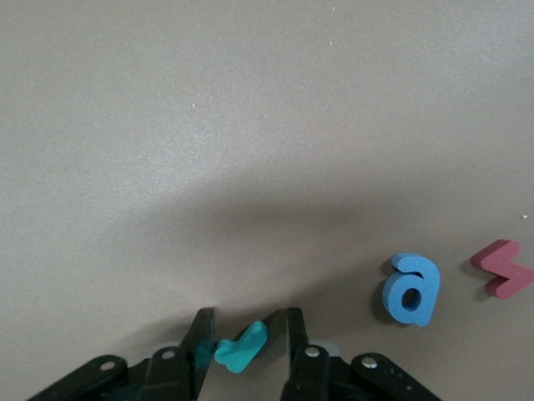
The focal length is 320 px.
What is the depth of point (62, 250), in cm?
14.8
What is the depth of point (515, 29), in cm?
15.6
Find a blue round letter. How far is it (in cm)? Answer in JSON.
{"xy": [411, 289], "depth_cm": 15.9}
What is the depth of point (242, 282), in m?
0.155
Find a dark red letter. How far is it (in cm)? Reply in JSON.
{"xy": [503, 268], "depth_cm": 15.5}
